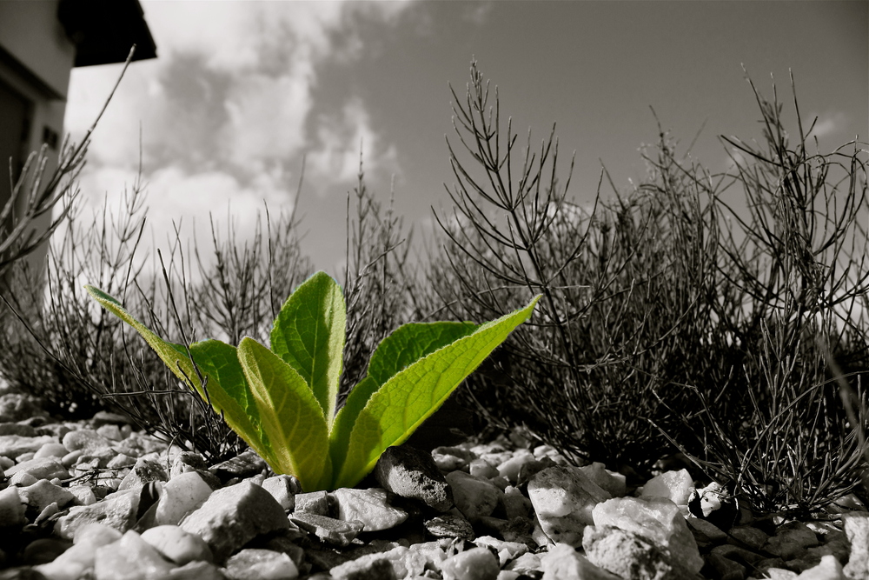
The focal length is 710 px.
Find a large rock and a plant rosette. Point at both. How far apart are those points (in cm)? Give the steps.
Large rock: at (653, 525), depth ~ 39.4 cm
Plant rosette: at (311, 380), depth ~ 47.6 cm
Difference in the image plane ~ 21.4 cm
Depth difference = 47.6 - 39.4 = 8.2 cm
Distance = sqrt(difference in the image plane**2 + depth difference**2) = sqrt(21.4**2 + 8.2**2) = 22.9 cm
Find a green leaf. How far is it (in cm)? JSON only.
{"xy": [418, 396], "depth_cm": 43.3}
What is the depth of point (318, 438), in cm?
43.2
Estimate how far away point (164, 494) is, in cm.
39.0
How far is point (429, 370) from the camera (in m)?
0.42
